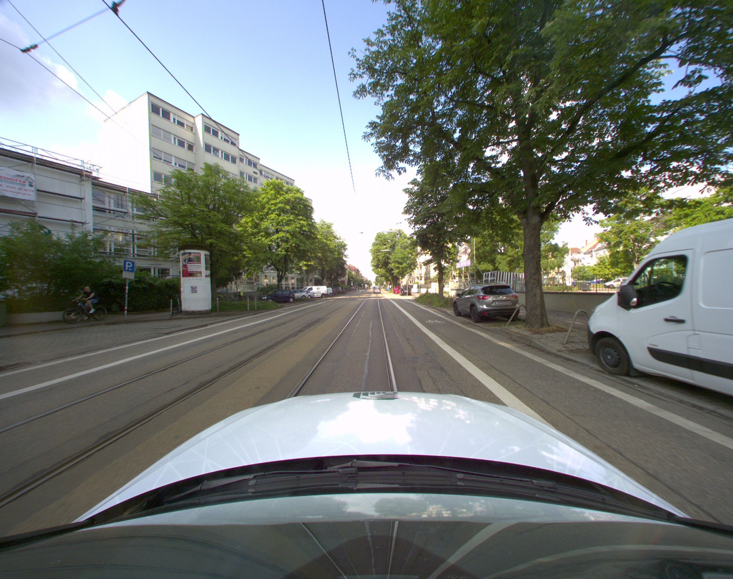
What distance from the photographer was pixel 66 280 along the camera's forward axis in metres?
13.4

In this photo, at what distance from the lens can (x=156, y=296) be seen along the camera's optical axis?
19.4 metres

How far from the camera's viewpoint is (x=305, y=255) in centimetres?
3254

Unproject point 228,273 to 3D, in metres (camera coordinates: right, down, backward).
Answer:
(-10.98, -1.08, -20.98)

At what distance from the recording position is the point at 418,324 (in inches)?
468

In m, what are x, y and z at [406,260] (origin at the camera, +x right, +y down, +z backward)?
(8.64, -6.69, -67.69)

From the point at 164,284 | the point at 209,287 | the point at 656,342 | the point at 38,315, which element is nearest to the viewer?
the point at 656,342

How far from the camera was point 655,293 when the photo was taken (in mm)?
4072

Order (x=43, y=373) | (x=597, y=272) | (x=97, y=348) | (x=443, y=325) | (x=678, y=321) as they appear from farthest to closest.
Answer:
(x=443, y=325) → (x=97, y=348) → (x=43, y=373) → (x=597, y=272) → (x=678, y=321)

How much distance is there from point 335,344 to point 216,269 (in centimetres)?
1377

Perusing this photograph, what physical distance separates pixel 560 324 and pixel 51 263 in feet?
70.4

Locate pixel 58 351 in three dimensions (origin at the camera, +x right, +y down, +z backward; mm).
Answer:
(-8719, 1751, -7641)

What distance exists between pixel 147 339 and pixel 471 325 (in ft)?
41.1

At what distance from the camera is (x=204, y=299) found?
17.4 m

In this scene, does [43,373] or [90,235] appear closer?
[43,373]

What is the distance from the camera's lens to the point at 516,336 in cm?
835

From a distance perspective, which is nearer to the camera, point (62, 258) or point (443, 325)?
point (443, 325)

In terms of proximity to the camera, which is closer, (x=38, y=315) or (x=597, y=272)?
(x=597, y=272)

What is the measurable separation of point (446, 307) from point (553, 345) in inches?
483

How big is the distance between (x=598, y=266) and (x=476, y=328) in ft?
20.4

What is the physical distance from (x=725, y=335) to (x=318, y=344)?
7309 mm

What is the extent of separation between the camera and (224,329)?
1165 centimetres

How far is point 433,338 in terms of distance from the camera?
8.34m
